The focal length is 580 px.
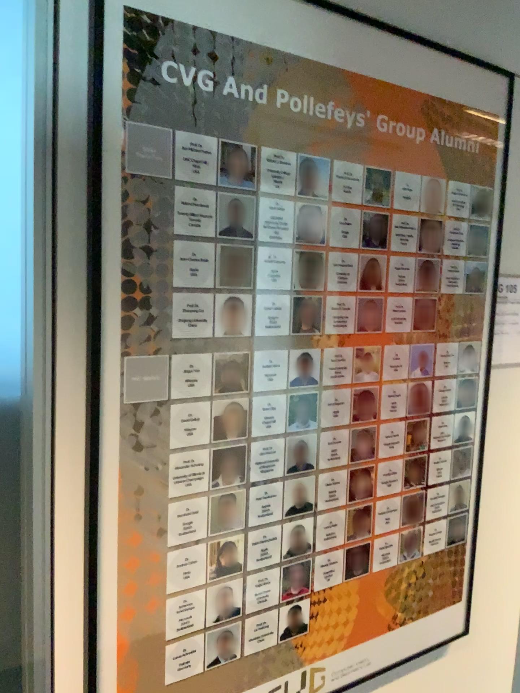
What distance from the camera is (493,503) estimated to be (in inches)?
56.2

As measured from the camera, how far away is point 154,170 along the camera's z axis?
852 millimetres

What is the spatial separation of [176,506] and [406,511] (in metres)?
0.55

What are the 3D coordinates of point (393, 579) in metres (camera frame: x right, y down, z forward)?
(0.28, 0.51, 1.23)

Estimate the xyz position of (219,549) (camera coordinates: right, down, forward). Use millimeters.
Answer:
(-67, 358, 986)

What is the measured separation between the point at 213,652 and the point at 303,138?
35.4 inches

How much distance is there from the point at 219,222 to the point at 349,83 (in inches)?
14.5

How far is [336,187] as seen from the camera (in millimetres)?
1039

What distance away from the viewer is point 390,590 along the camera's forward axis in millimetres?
1231

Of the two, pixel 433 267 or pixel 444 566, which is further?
pixel 444 566

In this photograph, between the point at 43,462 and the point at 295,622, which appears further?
the point at 295,622

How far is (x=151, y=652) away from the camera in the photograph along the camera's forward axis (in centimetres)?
94

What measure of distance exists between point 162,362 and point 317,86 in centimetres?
54

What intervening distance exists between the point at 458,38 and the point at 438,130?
213mm

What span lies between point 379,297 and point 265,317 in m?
0.26

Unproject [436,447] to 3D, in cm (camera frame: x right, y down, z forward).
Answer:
(39, 24, 127)

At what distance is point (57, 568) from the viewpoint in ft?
2.83

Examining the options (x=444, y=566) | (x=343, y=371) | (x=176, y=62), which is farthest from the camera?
(x=444, y=566)

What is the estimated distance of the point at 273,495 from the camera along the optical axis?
1.03m

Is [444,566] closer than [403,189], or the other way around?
[403,189]

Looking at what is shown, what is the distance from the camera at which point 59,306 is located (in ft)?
2.70

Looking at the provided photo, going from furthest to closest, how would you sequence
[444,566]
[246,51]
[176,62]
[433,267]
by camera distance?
[444,566] → [433,267] → [246,51] → [176,62]

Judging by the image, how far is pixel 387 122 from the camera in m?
1.09
